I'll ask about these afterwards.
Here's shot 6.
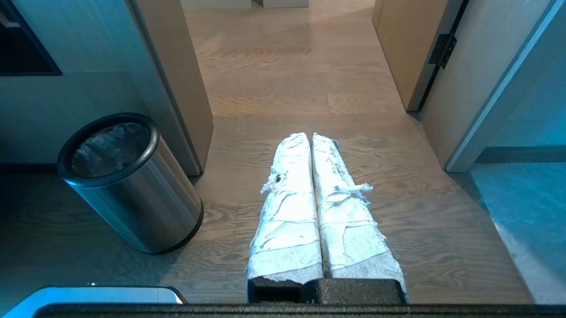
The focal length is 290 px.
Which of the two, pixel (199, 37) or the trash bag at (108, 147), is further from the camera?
Pixel (199, 37).
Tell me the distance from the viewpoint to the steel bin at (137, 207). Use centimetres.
63.0 centimetres.
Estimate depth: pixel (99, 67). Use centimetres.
65.6 centimetres.
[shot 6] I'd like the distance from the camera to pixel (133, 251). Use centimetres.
80.4 centimetres.
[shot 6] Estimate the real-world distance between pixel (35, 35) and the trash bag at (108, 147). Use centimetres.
27.1 centimetres.
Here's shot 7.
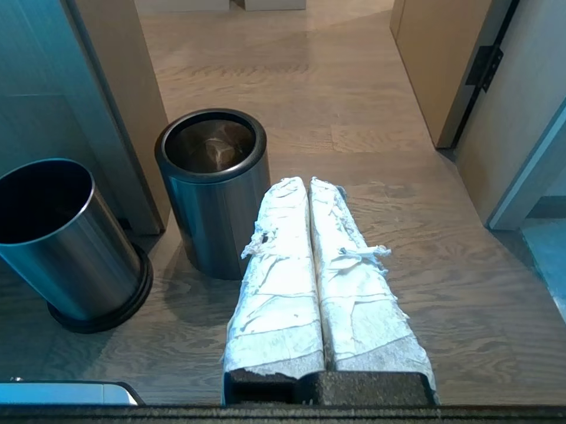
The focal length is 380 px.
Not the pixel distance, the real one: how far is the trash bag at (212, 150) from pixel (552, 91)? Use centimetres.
65.7 centimetres.
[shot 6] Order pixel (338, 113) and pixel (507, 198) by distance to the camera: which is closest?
Pixel (507, 198).
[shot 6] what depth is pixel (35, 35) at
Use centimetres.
59.8 centimetres.
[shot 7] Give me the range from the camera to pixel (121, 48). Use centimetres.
70.0 centimetres.
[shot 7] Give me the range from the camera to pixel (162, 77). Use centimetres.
143.0 centimetres.
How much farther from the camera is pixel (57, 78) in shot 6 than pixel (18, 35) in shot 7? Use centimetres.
11.0 centimetres.
